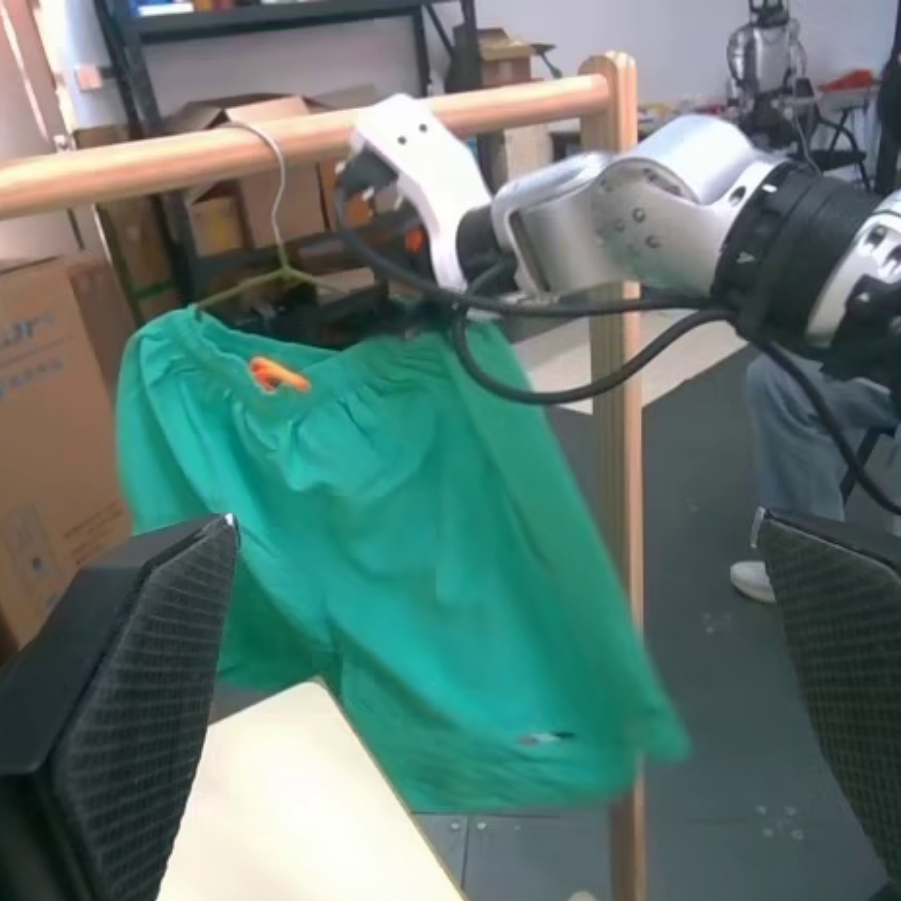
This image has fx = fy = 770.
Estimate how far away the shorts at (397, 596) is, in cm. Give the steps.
True span ≈ 32.8 cm
Edges: (282, 341), (494, 809)
Span in the image = √((494 − 282)² + (809 − 341)²) = 514 px
Distance from the camera = focal length × true span / span in the image = 770 × 32.8 / 514 = 49.1 cm
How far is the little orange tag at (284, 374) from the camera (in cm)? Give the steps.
True span ≈ 3.2 cm
Edges: (252, 373), (304, 375)
Span in the image = √((304 − 252)² + (375 − 373)²) = 52 px
Distance from the camera = focal length × true span / span in the image = 770 × 3.2 / 52 = 47.4 cm
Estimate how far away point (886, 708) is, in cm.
7.5
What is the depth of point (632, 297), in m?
0.351
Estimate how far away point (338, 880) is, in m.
0.345
